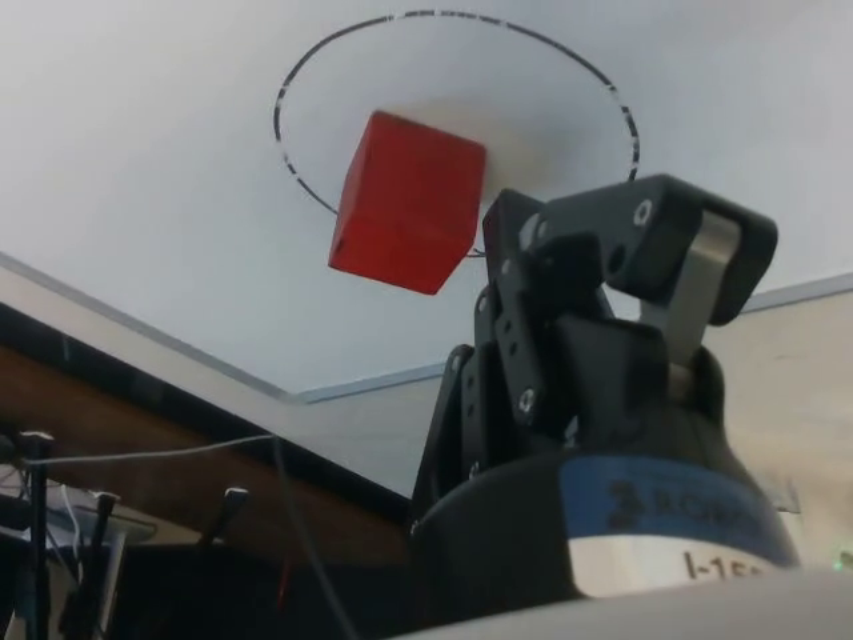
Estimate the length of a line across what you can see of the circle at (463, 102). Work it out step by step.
True span ≈ 14.1 cm
Opposite edges: (274, 121), (616, 88)
Span in pixels = √((616 − 274)² + (121 − 88)²) = 344 px
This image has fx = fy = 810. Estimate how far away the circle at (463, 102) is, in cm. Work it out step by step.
Depth = focal length × true span / span in pixels = 810 × 14.1 / 344 = 33.2 cm
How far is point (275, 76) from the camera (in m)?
0.321
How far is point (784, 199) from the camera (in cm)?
35.0
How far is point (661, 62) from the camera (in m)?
0.290
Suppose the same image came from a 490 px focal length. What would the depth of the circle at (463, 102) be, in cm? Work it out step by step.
Depth = focal length × true span / span in pixels = 490 × 14.1 / 344 = 20.1 cm
